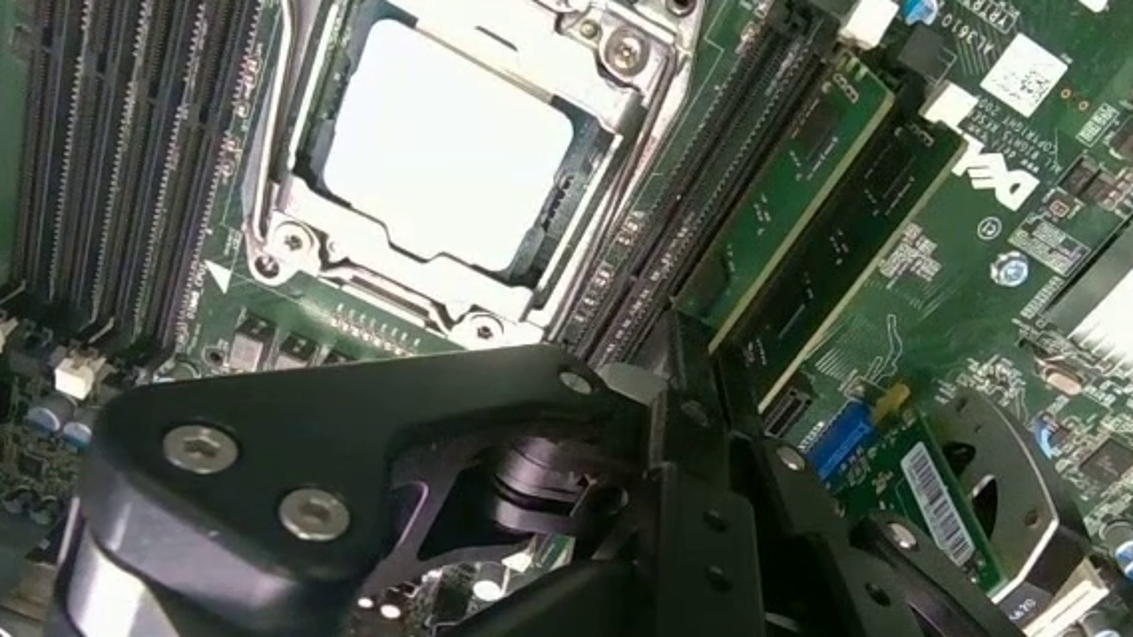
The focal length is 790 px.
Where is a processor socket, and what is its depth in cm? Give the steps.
Pixel: (449, 150)
Edge pixels: (272, 91), (643, 175)
Apparent span = sqrt((643 - 272)**2 + (175 - 91)**2) = 380 px
True span ~ 7.7 cm
Distance from the camera = focal length * true span / apparent span = 790 * 7.7 / 380 = 16.0 cm
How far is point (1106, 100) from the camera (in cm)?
15.7
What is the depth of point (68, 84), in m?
0.160
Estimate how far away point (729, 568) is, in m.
0.087
